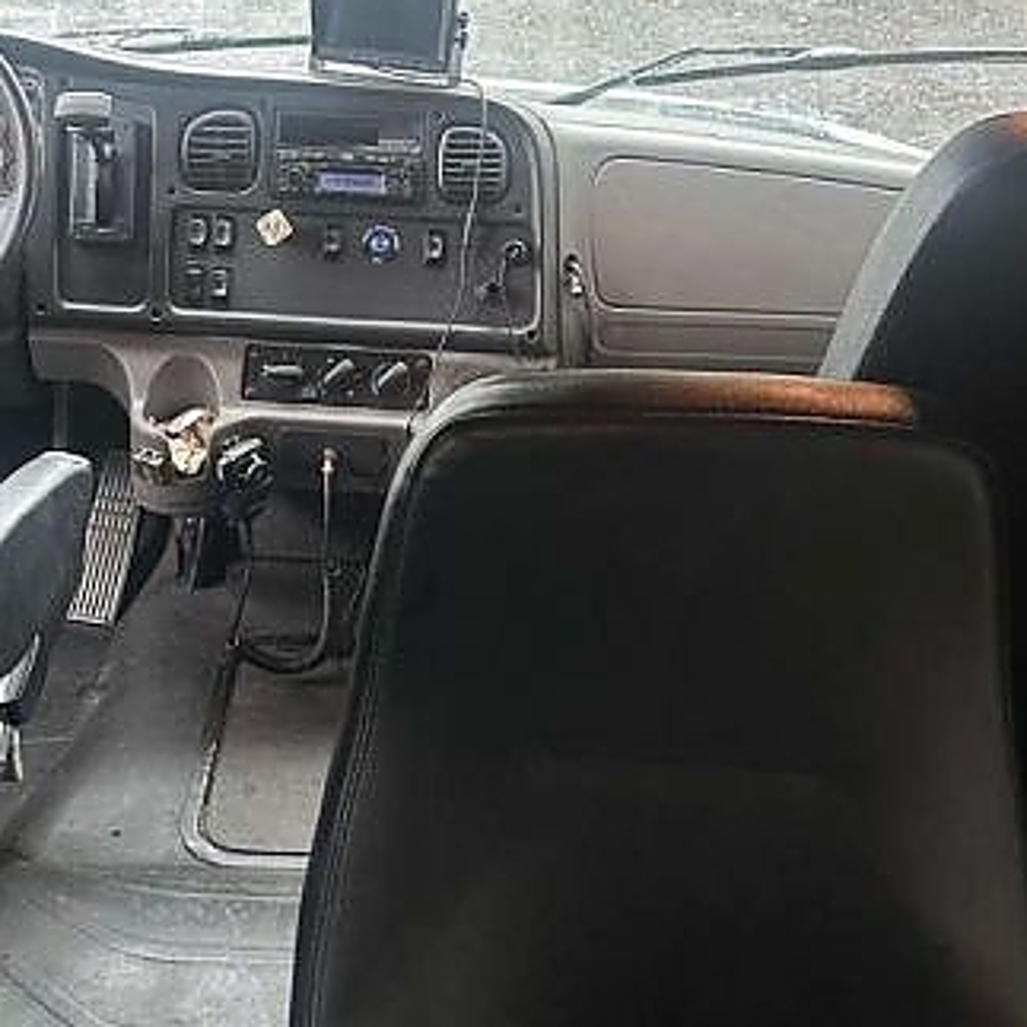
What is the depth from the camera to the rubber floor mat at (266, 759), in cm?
231.6
